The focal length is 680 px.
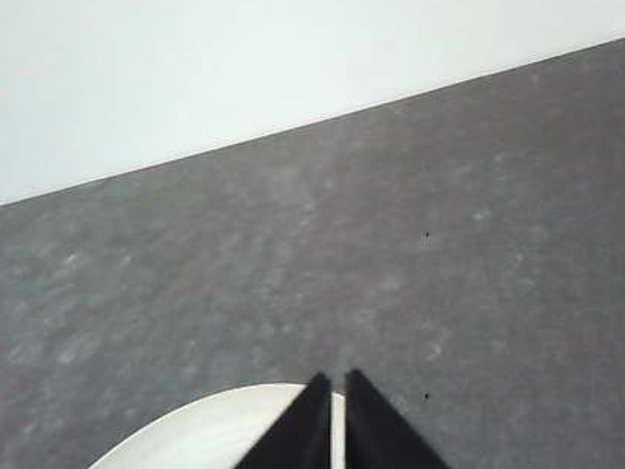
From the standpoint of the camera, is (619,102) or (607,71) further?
(607,71)

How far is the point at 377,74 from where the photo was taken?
73.6cm

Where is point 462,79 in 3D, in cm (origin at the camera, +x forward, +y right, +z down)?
(72.3, 16.0, -16.6)

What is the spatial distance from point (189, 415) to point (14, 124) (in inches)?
23.79

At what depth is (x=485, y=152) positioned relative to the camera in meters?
0.572

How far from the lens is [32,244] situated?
2.525 ft

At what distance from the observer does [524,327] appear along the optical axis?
37.8 centimetres

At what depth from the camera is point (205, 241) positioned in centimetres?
62.1

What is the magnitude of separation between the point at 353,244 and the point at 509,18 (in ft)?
1.053

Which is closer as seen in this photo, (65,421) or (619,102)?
(65,421)

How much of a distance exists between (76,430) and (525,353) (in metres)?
0.286

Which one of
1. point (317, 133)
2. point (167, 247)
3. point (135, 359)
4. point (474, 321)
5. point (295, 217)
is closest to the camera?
point (474, 321)

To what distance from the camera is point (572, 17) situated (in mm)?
668

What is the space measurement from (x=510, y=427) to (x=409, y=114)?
0.440m

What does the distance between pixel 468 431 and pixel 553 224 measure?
17.8 centimetres

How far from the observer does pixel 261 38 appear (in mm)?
736

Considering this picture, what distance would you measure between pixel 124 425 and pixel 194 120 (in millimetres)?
452

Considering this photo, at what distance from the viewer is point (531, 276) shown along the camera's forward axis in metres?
0.413

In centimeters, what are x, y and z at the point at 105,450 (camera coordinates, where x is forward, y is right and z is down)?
(42.1, -12.6, 13.1)

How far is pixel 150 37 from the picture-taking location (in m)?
0.757

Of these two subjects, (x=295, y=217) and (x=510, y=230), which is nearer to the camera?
(x=510, y=230)

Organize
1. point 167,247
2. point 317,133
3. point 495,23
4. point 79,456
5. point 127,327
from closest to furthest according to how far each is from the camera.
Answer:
point 79,456 → point 127,327 → point 167,247 → point 495,23 → point 317,133

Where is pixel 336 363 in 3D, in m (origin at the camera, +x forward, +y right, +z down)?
(0.410, 0.015, 0.078)
